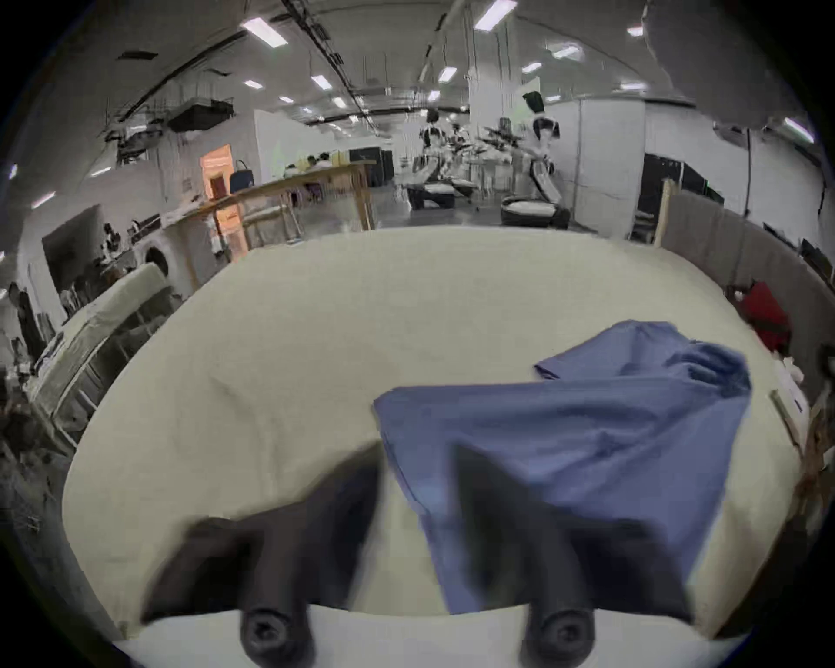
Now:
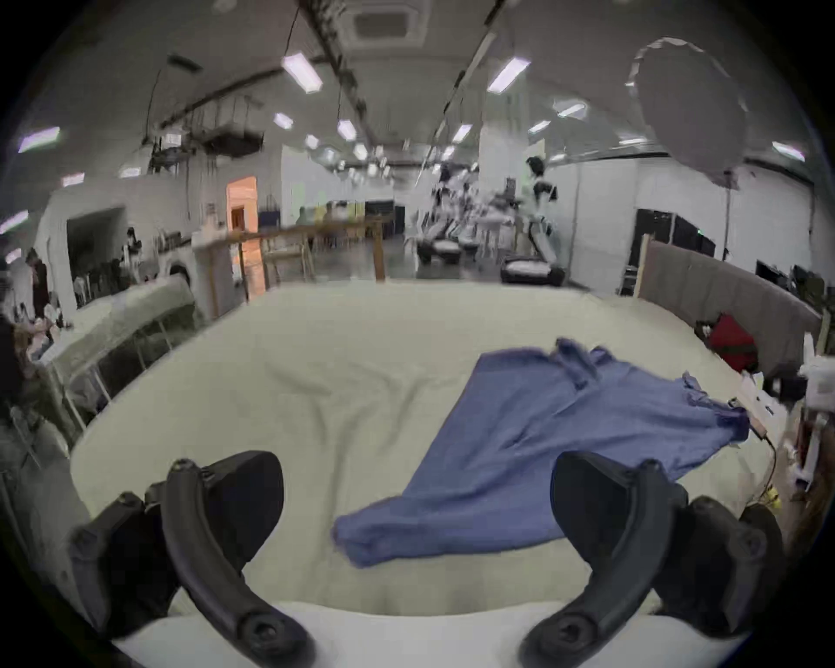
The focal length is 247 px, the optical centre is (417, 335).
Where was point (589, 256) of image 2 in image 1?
[595, 198]
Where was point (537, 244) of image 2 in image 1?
[539, 183]
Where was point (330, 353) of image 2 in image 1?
[303, 324]
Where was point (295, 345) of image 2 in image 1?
[260, 316]
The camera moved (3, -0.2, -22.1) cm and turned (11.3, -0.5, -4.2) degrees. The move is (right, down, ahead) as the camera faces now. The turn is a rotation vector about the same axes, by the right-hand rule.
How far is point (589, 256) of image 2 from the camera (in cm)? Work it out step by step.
In image 1: (595, 198)
Lens distortion: too large to triangulate
Depth ≈ 257.4 cm
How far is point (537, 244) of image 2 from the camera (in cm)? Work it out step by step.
In image 1: (539, 183)
Lens distortion: too large to triangulate
Depth ≈ 234.5 cm
